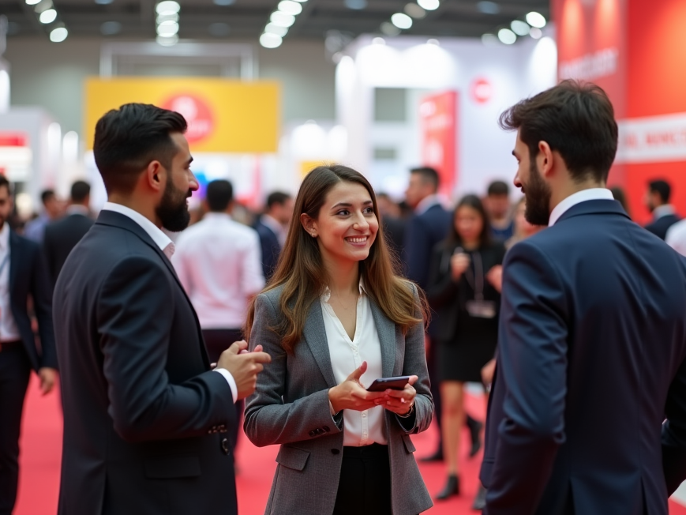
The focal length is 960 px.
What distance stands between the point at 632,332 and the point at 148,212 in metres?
1.11

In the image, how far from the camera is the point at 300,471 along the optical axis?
2.36 metres

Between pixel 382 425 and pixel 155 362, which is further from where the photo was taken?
pixel 382 425

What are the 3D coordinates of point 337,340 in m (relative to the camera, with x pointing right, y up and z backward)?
(-0.01, -0.21, -2.47)

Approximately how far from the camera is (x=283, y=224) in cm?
1100

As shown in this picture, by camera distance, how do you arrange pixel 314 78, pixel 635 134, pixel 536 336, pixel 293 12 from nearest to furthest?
pixel 536 336 → pixel 635 134 → pixel 293 12 → pixel 314 78

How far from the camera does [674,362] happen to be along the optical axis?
6.46 ft

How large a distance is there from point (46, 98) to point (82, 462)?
28114mm

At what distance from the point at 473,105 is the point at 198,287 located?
927cm

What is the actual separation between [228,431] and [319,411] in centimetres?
22

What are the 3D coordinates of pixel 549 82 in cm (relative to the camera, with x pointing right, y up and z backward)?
(302, 255, -1400)

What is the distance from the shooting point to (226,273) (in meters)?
6.07

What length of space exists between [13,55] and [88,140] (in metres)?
13.9

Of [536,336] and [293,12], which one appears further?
[293,12]

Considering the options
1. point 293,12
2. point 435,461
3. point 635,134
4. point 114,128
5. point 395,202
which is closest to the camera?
point 114,128

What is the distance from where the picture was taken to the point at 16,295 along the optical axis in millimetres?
4557

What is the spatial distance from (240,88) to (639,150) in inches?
408

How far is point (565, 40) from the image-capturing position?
10505 millimetres

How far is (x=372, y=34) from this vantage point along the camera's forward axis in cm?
2626

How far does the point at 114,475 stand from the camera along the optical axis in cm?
210

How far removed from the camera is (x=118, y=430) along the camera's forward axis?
2.01m

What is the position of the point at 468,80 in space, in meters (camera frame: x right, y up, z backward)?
(1.93, 2.72, -14.74)

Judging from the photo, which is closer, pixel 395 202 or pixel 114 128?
pixel 114 128
